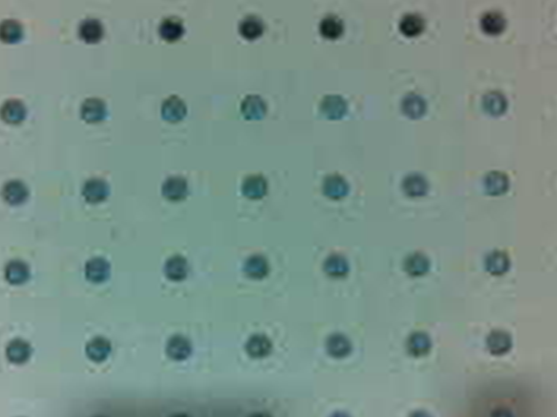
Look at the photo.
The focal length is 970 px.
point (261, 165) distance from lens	30 centimetres
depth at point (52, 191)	30 centimetres
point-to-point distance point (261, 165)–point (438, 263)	6 centimetres
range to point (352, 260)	30 centimetres
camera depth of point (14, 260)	30 centimetres
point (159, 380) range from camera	30 centimetres
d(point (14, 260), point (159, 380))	6 centimetres
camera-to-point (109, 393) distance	30 centimetres
